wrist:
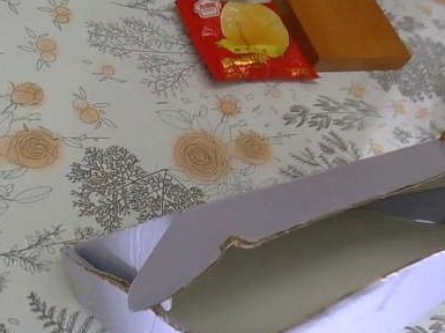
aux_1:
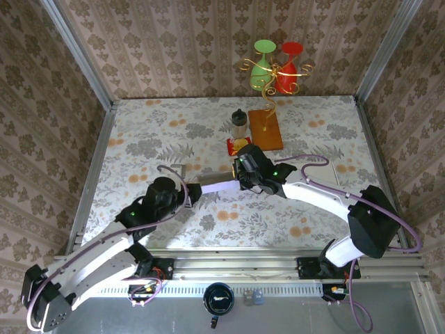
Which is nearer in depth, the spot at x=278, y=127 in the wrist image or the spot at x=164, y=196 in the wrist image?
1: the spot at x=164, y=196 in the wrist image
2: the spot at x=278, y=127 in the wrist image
1
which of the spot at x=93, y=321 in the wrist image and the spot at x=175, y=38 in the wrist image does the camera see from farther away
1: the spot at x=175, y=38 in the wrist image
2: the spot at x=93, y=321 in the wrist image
1
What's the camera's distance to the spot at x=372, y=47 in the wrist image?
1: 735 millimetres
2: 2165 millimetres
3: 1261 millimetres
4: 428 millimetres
4
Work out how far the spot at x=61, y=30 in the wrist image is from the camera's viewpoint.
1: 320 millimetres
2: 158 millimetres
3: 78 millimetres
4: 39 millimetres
1
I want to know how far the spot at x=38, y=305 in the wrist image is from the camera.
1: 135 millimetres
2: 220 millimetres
2
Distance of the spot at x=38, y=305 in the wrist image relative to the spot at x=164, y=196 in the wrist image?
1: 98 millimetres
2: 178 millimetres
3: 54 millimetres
1
